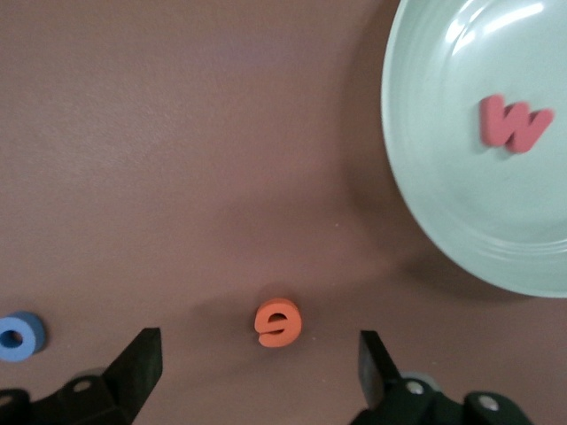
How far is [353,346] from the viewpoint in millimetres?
198

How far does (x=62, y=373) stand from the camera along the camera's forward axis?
19.2 centimetres

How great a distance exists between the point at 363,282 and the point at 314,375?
0.206 feet

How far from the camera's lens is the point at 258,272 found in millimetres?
189

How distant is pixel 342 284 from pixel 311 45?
0.128m

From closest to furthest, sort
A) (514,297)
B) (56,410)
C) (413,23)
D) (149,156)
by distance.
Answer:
(56,410)
(413,23)
(149,156)
(514,297)

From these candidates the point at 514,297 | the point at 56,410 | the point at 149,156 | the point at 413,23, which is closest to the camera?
the point at 56,410

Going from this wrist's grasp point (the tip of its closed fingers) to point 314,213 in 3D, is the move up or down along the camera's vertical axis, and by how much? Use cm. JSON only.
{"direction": "up", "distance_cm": 6.0}

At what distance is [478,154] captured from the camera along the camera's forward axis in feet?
0.587

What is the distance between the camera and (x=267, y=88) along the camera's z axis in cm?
17.5

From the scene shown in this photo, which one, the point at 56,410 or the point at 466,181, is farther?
the point at 466,181

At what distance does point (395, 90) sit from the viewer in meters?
0.159

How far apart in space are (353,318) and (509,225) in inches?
3.93

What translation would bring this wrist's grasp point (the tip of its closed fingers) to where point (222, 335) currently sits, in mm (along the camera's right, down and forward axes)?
(-25, 9, 30)

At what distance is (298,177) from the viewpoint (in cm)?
18.2

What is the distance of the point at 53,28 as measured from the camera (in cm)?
16.7

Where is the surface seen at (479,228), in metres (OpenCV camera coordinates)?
(0.104, 0.008, 0.182)

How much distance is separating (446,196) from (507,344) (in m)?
0.102

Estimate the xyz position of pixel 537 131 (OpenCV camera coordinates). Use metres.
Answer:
(0.130, -0.043, 0.176)

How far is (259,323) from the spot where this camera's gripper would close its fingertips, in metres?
0.024

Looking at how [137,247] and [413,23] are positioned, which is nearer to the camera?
[413,23]

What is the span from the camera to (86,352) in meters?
0.191

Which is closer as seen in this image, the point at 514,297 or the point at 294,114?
the point at 294,114

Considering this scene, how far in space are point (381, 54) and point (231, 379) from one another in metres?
0.197

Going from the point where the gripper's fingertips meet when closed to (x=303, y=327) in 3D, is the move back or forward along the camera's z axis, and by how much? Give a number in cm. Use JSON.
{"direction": "forward", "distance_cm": 3.2}

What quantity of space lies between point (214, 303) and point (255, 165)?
80 mm

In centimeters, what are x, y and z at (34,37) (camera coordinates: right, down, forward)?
(-12.4, -8.7, 16.7)
